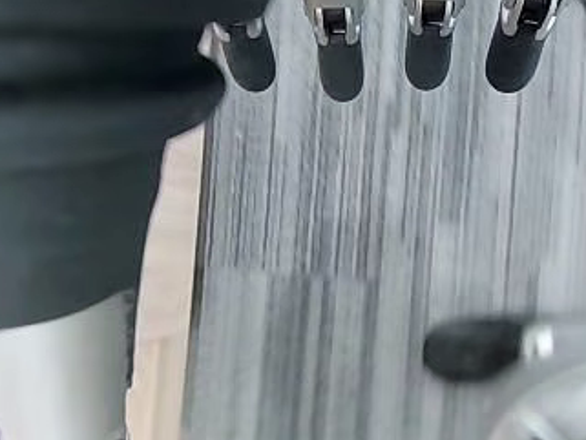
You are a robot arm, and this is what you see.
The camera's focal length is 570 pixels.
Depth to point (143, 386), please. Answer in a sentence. Measured from the camera, point (143, 386) is 61.5 cm away.
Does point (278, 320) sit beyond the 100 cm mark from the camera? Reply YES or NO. NO
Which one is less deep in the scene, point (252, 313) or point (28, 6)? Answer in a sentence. Depth-wise, of point (252, 313) and point (28, 6), the nearer is point (28, 6).
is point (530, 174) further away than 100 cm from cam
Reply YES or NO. NO
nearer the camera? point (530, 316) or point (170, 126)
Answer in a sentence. Measured from the camera, the closer of point (530, 316) and point (170, 126) is point (170, 126).
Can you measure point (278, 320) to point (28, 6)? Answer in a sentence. A straight line from point (278, 320) to point (28, 6) would be 60.9 cm long.
